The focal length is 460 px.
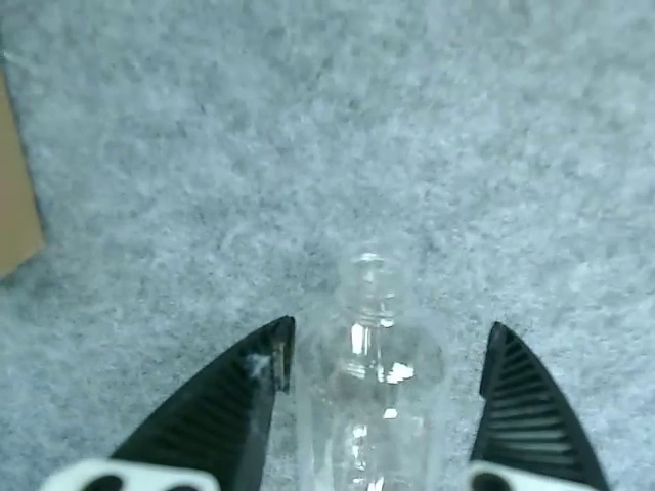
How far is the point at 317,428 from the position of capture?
0.160m

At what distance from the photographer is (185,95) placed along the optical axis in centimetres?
11.7

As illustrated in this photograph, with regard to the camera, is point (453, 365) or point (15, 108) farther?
point (453, 365)

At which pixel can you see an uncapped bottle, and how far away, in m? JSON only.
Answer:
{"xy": [374, 410], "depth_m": 0.156}

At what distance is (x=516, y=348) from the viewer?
0.108 m

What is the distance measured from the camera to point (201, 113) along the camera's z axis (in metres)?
0.118

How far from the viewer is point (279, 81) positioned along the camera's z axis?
115 millimetres

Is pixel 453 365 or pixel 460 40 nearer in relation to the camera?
pixel 460 40

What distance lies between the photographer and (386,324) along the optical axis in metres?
0.142

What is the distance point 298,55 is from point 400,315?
0.258ft

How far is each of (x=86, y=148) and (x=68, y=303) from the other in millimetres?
51

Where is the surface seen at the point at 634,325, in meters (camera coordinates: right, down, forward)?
(0.089, 0.024, 0.140)

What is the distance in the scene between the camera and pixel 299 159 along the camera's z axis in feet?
0.401

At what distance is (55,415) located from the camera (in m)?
0.162

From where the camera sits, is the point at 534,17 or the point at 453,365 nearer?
the point at 534,17

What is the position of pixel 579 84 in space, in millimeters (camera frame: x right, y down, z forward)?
(59, -40, 113)

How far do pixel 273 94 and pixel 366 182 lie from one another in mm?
33

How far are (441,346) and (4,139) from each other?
0.134m
